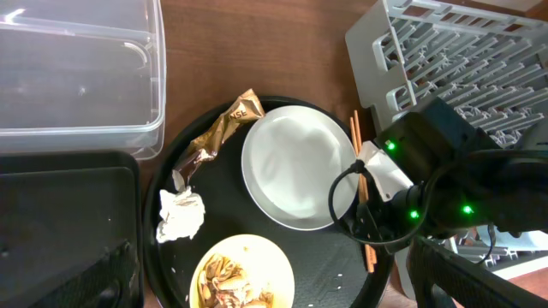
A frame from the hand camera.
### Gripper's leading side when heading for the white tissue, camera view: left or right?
Left

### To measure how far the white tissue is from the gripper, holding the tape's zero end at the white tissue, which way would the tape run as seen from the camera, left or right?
Right

